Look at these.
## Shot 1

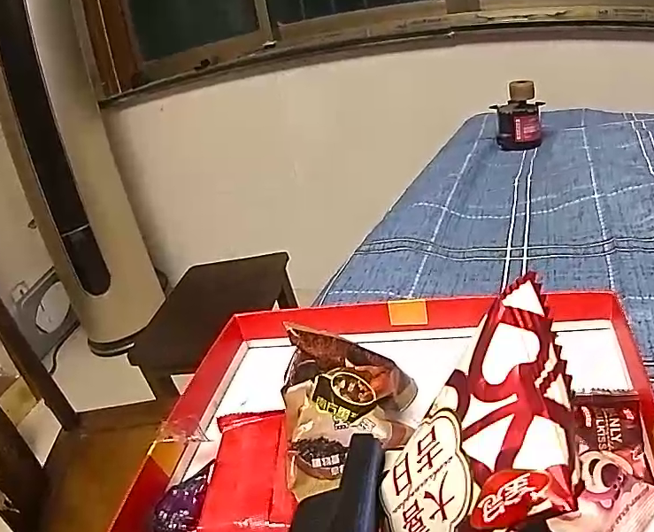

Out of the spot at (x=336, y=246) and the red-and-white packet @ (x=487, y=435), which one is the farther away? spot at (x=336, y=246)
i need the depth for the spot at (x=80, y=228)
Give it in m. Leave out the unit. 1.767
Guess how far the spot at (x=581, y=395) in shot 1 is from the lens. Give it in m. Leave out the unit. 0.258
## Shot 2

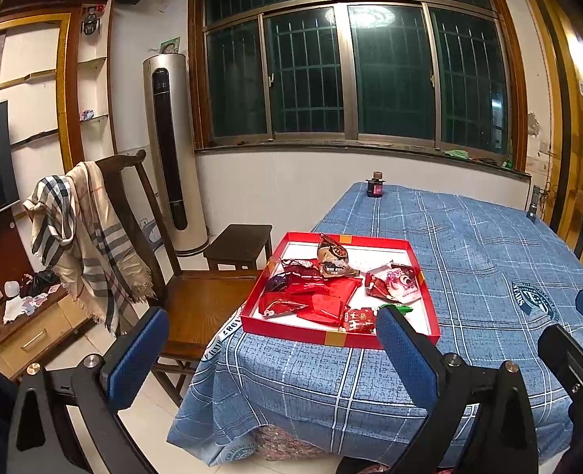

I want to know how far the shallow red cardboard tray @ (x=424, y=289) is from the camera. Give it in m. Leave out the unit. 0.339
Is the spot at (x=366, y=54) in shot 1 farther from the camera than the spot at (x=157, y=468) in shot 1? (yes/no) Yes
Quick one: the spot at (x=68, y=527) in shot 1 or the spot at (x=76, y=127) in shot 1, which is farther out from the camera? spot at (x=76, y=127) in shot 1
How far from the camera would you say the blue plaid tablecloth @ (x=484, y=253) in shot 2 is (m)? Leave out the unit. 0.450
